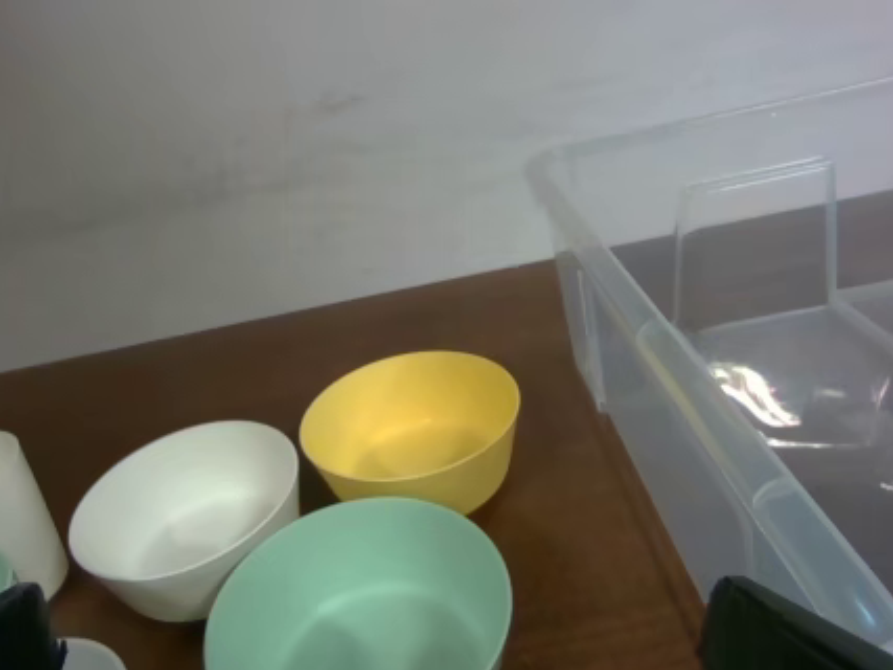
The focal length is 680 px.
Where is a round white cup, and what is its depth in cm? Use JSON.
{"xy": [191, 501], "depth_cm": 39.3}
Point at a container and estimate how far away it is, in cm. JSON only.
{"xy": [806, 239], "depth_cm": 43.3}
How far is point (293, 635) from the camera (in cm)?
30.1
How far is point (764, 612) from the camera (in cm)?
8.2
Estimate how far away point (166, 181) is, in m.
0.582
